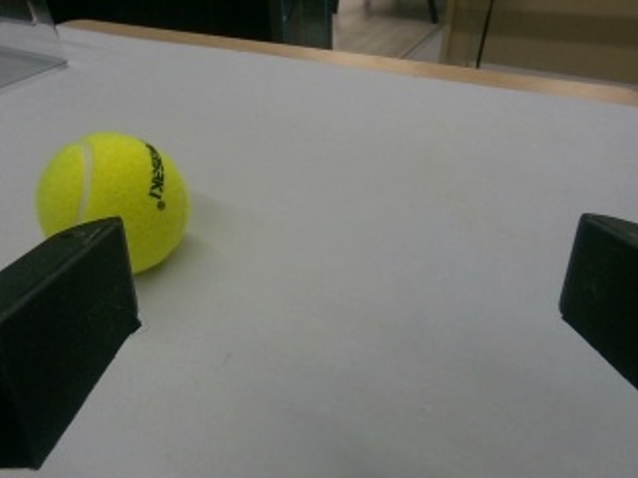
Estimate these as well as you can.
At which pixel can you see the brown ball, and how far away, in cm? I don't see any brown ball in this image.
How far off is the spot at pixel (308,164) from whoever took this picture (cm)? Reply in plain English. 29.1 cm from the camera.
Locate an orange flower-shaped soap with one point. I don't see the orange flower-shaped soap anywhere in the frame.
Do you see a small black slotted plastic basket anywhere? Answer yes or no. No
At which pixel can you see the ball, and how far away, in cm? (112,200), 17.7 cm
